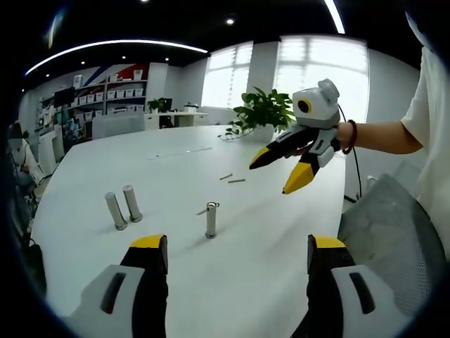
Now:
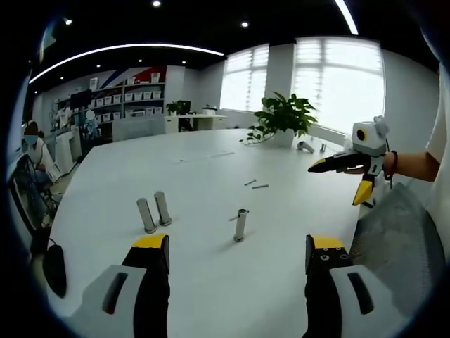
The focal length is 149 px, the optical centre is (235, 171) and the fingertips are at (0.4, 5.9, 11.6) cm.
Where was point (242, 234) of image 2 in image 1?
[214, 231]
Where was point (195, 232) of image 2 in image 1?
[165, 228]
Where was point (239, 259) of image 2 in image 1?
[213, 256]
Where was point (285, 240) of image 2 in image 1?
[262, 235]
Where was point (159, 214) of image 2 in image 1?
[129, 210]
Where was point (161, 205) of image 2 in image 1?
[130, 200]
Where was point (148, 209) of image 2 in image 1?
[117, 205]
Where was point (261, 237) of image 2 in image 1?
[235, 233]
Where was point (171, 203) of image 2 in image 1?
[141, 200]
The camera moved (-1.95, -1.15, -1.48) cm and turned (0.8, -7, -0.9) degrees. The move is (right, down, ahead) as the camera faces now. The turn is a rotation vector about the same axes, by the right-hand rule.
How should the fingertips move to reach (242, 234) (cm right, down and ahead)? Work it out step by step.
In image 1: (214, 231)
Lens distortion: too large to triangulate
Estimated depth ≈ 23.6 cm
Right of the camera ≈ 1.3 cm
Down from the camera ≈ 10.7 cm
Offset = (right, down, depth) - fingertips = (1.3, 10.7, 23.6) - (0.4, 5.9, 11.6) = (0.9, 4.8, 12.0) cm
Would the fingertips close on that exact spot? no
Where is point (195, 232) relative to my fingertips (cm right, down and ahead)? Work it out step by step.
In image 1: (165, 228)
Lens distortion: too large to triangulate
Estimated depth ≈ 24.5 cm
Right of the camera ≈ -7.3 cm
Down from the camera ≈ 10.8 cm
Offset = (right, down, depth) - fingertips = (-7.3, 10.8, 24.5) - (0.4, 5.9, 11.6) = (-7.7, 4.9, 12.9) cm
Would the fingertips close on that exact spot? no
